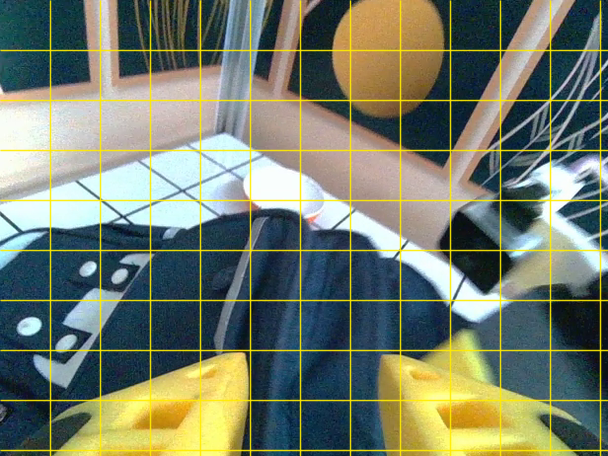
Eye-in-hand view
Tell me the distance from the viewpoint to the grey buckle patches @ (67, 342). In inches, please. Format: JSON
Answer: {"result_in": 11.3}
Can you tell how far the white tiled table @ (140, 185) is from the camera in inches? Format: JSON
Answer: {"result_in": 22.0}
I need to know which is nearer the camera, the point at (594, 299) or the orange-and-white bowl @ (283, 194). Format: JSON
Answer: {"result": "point at (594, 299)"}
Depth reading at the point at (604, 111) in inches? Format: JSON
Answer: {"result_in": 18.8}
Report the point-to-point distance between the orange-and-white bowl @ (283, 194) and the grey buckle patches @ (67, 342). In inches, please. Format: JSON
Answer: {"result_in": 14.0}
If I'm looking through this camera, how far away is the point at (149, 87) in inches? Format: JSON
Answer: {"result_in": 23.7}
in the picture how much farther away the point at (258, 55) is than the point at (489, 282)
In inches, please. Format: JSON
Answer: {"result_in": 19.8}
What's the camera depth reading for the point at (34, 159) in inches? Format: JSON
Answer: {"result_in": 19.9}
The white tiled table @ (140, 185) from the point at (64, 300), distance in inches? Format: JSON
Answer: {"result_in": 10.9}
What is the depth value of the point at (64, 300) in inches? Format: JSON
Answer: {"result_in": 12.3}
